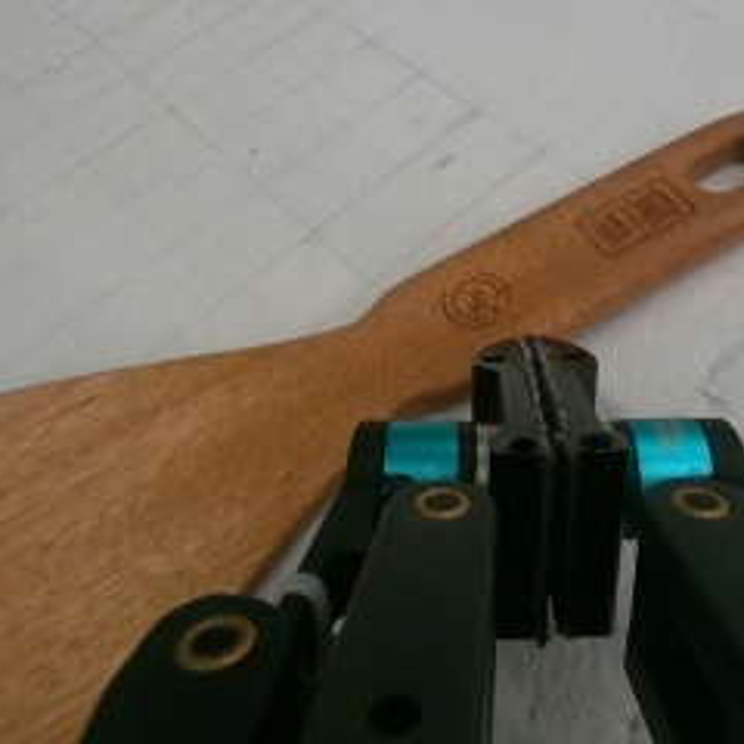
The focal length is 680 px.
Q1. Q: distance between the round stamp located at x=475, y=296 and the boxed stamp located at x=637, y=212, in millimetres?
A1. 33

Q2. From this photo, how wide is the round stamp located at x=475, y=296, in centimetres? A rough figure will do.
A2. 1

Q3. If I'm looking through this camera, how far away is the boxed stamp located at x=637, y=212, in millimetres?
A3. 116

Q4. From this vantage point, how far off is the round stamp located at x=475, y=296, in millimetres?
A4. 106

